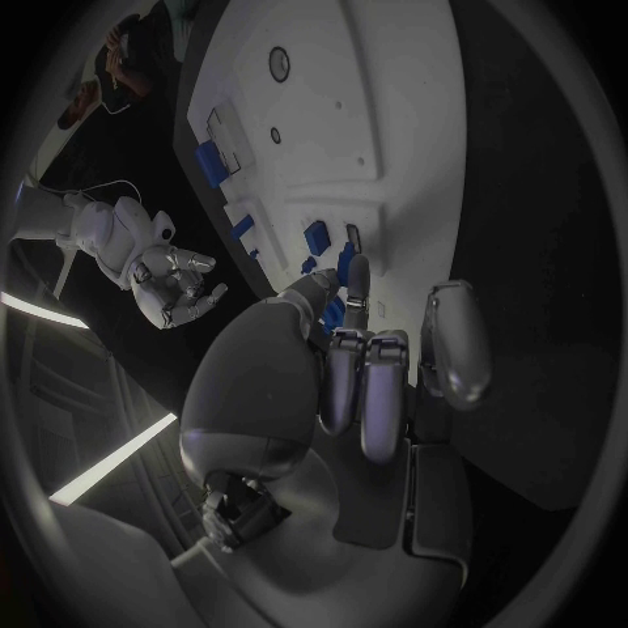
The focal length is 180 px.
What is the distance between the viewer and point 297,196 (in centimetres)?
16.2

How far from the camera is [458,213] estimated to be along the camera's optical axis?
0.244ft

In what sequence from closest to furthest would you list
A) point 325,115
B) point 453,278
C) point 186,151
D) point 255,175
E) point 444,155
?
point 444,155 → point 325,115 → point 453,278 → point 255,175 → point 186,151

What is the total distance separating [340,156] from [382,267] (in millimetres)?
74

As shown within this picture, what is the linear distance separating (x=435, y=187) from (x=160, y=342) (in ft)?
4.09

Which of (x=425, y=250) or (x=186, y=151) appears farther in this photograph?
(x=186, y=151)

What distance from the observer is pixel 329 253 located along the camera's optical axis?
6.87 inches

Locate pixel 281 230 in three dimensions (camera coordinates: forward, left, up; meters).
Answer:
(0.227, 0.048, 0.091)

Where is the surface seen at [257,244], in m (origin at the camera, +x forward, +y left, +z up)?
(0.286, 0.103, 0.098)

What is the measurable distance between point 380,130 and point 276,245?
0.667 feet

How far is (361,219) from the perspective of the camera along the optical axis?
0.389 ft

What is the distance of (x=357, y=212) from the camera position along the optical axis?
0.12m

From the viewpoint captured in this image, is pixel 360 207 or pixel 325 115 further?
pixel 360 207

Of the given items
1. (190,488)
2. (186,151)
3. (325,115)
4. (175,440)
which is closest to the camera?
(325,115)

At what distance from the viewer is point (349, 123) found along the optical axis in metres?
0.08

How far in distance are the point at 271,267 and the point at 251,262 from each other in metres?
0.13

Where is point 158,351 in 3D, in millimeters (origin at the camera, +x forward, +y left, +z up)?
(813, 955, -174)

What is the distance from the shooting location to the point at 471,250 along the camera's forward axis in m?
0.08

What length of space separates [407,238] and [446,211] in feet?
0.11

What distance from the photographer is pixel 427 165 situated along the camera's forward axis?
0.07 metres

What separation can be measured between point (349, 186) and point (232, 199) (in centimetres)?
25.7

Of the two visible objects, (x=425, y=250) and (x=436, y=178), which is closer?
(x=436, y=178)

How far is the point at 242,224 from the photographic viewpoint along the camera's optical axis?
0.755ft
